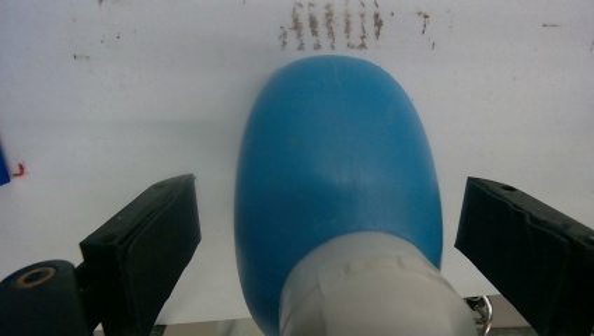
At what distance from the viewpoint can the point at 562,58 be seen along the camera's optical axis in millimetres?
228

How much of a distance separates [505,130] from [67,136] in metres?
0.328

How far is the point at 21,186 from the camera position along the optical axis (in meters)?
0.219

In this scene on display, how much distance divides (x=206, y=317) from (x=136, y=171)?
0.141m

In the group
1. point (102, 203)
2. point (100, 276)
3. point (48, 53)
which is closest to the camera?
point (100, 276)

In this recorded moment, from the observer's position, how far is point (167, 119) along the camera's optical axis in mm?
214

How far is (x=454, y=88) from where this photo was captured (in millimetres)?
227

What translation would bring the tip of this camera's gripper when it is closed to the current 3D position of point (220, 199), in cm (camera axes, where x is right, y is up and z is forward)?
(-6.9, -1.7, 12.2)

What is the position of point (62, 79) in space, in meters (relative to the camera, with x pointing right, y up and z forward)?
(-0.156, 0.059, 0.201)

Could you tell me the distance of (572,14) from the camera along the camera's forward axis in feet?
0.720

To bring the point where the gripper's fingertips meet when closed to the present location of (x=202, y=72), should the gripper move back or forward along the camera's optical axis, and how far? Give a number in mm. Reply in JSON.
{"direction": "forward", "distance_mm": 94}

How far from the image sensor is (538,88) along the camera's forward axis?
233 mm

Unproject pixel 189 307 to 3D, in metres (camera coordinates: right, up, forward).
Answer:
(-0.093, -0.120, 0.261)

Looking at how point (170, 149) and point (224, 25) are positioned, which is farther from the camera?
point (170, 149)

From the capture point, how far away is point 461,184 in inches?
9.86

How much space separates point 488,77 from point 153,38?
24.0cm

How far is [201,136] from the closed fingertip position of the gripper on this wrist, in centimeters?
13.6

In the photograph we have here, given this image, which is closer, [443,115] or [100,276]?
[100,276]

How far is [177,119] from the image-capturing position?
0.706ft

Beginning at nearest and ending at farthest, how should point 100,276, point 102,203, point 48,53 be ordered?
point 100,276 → point 48,53 → point 102,203

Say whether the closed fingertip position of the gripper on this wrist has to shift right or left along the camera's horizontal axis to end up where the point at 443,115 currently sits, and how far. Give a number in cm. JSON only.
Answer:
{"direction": "right", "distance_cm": 10.2}

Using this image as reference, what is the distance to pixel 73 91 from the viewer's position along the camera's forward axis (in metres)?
0.203

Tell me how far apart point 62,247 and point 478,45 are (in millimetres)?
349

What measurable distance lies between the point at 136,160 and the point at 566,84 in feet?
1.089

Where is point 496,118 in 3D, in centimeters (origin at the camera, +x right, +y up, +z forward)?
(15.6, 3.9, 23.7)

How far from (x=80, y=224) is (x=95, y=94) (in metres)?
0.101

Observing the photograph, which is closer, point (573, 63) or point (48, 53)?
point (48, 53)
